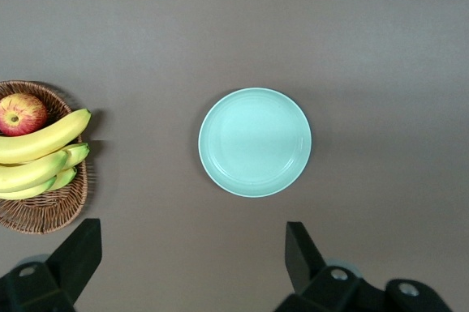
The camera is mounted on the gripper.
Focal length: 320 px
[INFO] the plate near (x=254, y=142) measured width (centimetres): 20
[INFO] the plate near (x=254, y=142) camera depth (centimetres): 57
